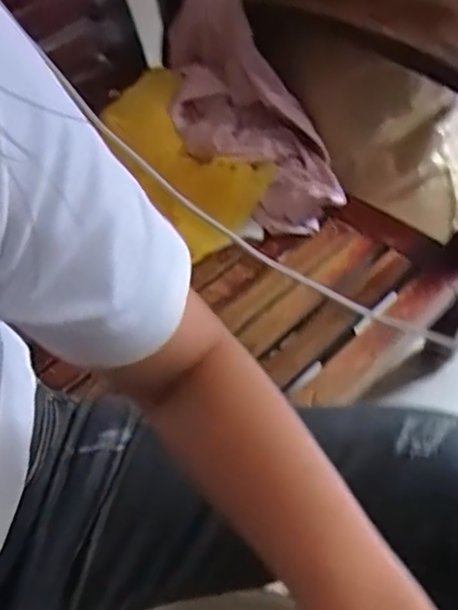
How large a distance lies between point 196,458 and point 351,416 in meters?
0.18

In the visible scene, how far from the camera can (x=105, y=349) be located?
0.30 metres

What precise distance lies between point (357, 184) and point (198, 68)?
0.35 m

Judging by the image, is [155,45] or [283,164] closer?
[283,164]

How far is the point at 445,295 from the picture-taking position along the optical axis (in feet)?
2.62

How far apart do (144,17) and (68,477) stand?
85.4 centimetres

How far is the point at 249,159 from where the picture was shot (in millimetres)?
897

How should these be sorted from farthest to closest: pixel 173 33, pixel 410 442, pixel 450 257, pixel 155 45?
pixel 155 45, pixel 173 33, pixel 450 257, pixel 410 442

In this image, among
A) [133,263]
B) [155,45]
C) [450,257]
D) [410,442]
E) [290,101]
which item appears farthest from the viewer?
[155,45]

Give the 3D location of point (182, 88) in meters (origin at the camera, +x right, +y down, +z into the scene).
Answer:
(-0.066, -0.304, 0.939)

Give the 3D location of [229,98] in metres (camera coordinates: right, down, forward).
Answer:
(0.000, -0.285, 0.921)

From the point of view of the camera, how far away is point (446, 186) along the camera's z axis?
1033mm

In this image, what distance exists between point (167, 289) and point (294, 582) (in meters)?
0.15

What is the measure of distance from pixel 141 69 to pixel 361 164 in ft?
1.23

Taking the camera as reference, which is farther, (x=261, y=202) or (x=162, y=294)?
(x=261, y=202)

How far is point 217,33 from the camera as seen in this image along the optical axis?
893 millimetres

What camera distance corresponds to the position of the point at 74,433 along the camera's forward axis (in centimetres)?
51.6

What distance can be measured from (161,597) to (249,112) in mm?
642

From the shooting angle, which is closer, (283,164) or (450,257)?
(450,257)

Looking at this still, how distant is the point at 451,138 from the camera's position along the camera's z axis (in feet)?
3.33

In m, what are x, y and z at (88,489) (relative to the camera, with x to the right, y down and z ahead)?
(-0.109, 0.142, 0.501)

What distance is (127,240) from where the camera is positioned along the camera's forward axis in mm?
293

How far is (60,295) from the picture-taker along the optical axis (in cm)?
27.7
